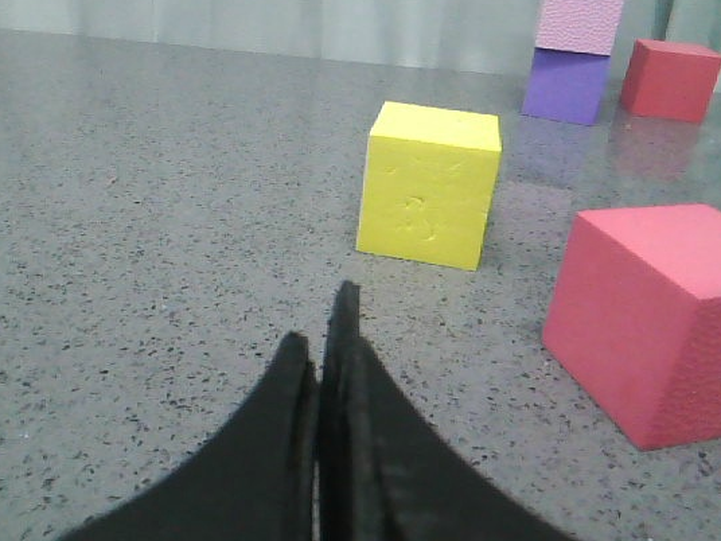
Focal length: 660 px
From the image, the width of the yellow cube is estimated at 59 millimeters.
